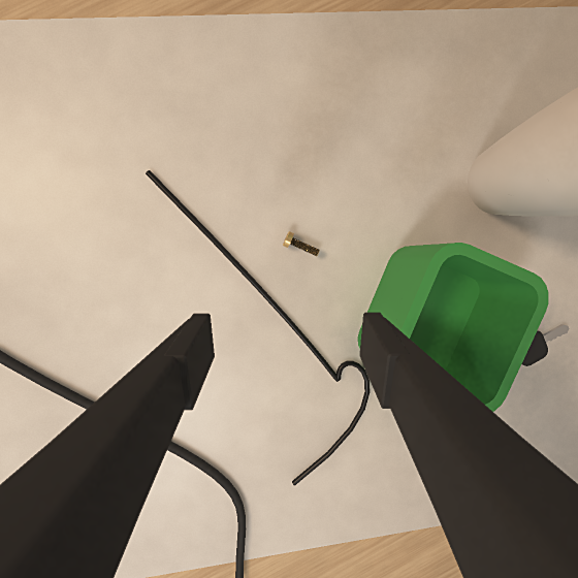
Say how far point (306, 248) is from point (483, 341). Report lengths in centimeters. 14.2
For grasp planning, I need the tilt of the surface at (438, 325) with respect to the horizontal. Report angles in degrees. 0
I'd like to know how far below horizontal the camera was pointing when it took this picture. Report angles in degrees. 82
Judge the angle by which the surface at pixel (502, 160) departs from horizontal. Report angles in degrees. 82
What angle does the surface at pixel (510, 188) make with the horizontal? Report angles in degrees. 83
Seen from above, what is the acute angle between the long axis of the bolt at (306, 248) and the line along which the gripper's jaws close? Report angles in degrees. 24
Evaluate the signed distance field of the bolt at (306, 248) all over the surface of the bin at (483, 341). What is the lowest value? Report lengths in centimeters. 5.4
